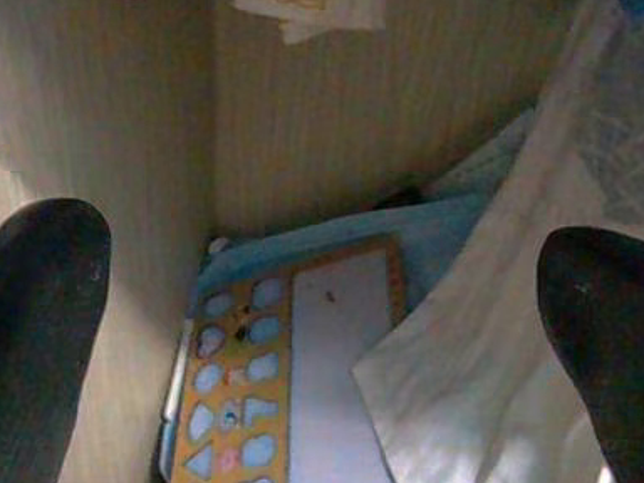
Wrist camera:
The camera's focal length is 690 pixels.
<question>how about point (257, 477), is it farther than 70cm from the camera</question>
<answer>no</answer>
